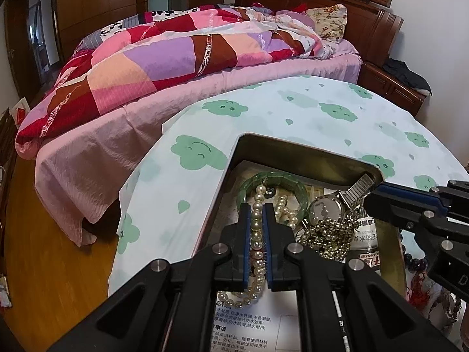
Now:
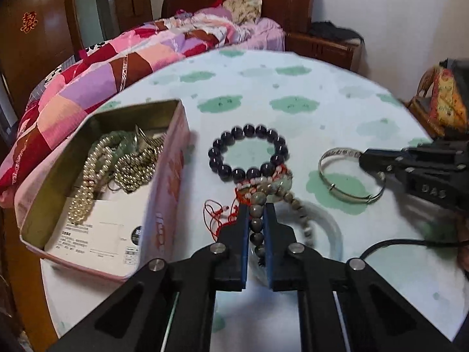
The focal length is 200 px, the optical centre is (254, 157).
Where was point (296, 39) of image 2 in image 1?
[370, 71]
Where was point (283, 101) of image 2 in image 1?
[421, 179]
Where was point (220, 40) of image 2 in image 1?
[305, 51]
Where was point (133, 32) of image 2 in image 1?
[215, 11]
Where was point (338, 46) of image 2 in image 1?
[408, 92]
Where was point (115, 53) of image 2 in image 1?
[194, 28]
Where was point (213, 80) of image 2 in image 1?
[358, 126]
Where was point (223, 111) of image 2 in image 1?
hidden
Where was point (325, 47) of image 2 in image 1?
[398, 89]
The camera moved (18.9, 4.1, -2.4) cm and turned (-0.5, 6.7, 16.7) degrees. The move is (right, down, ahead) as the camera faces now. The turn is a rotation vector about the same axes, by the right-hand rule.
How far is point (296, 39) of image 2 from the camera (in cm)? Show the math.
In image 1: (370, 71)
Lens distortion: too large to triangulate
Depth: about 126.0 cm
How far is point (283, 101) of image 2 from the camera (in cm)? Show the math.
In image 1: (421, 179)
Lens distortion: too large to triangulate
Depth: about 28.1 cm
